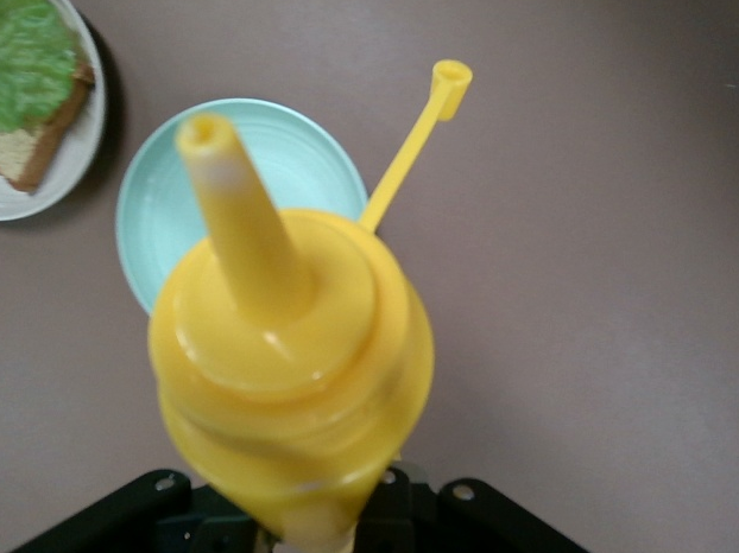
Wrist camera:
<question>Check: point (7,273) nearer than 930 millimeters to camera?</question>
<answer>yes</answer>
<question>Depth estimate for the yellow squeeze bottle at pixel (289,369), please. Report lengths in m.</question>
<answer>~0.066 meters</answer>
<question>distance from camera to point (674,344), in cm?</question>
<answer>~35.3 centimeters</answer>
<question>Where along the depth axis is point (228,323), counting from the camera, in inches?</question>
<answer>~2.6 inches</answer>
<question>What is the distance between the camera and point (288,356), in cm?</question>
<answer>~6.6 centimeters</answer>
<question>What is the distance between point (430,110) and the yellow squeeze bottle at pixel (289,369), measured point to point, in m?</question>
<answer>~0.130 meters</answer>
